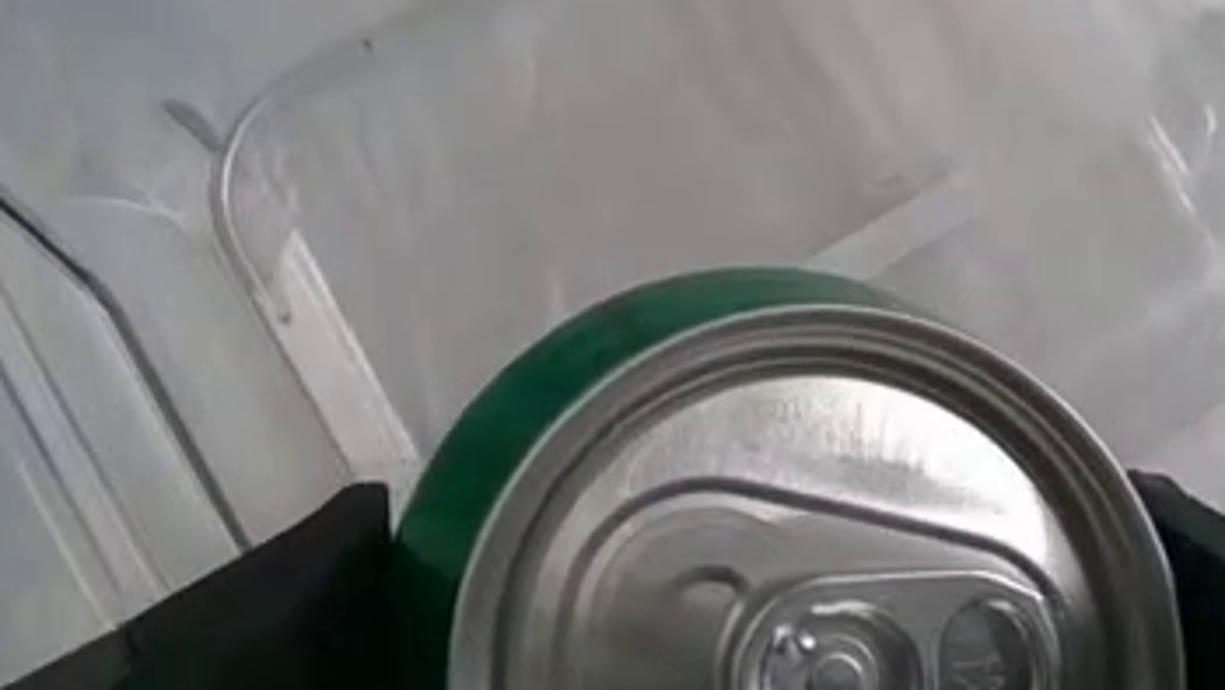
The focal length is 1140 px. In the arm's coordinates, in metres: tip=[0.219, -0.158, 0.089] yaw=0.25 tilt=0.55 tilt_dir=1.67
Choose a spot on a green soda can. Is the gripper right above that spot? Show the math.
Green soda can: at (789, 646)
Where the gripper would land: (756, 525)
Offset right in the picture ≈ -0.004 m
Offset up in the picture ≈ -0.008 m
Picture right, in the arm's axes = (cos(yaw), sin(yaw)) = (cos(0.25), sin(0.25)) = (0.969, 0.247)
Picture up, in the arm's axes = (-sin(yaw), cos(yaw)) = (-0.247, 0.969)
Move = offset right * picture right + offset up * picture up = -0.004 * (0.969, 0.247) + (-0.008) * (-0.247, 0.969) = (-0.002, -0.009) m
Goal = tip + move = (0.219, -0.158) + (-0.002, -0.009) = (0.217, -0.167) m
Distance to move = sqrt((-0.002)^2 + (-0.009)^2) = 0.009 m
Lined up (within 0.02 m)? 0.009 < 0.02, so yes
